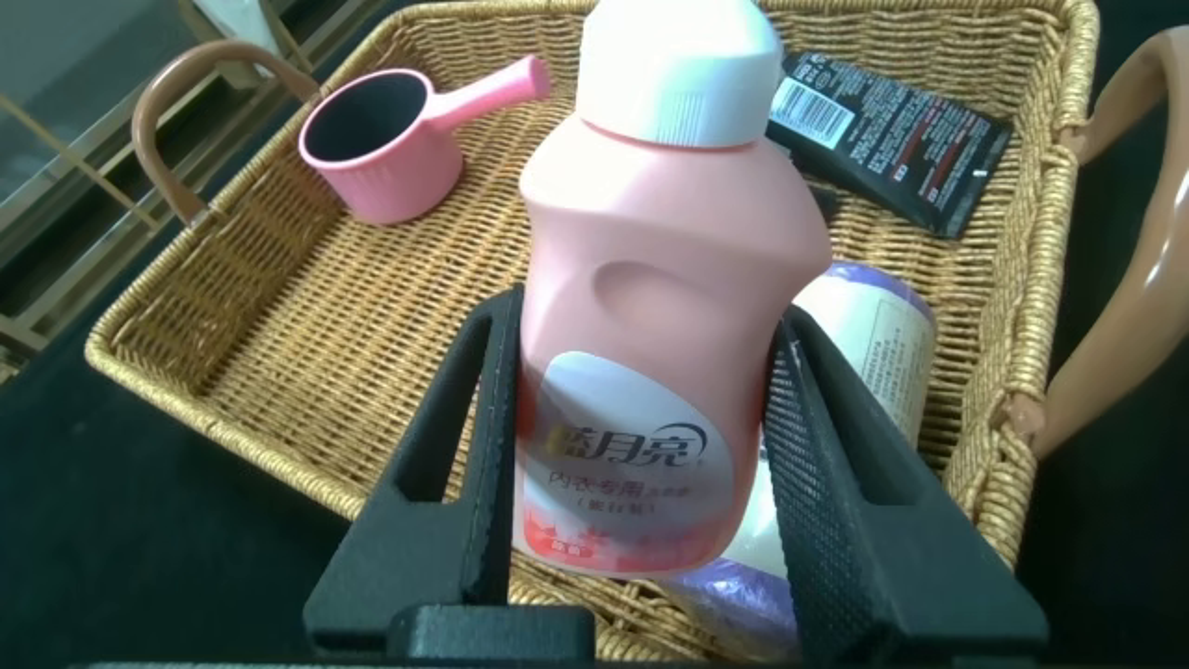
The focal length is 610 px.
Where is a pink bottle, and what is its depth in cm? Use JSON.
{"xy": [682, 242], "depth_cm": 8.3}
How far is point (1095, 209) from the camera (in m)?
0.262
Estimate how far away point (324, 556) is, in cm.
27.7
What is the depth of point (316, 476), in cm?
22.0
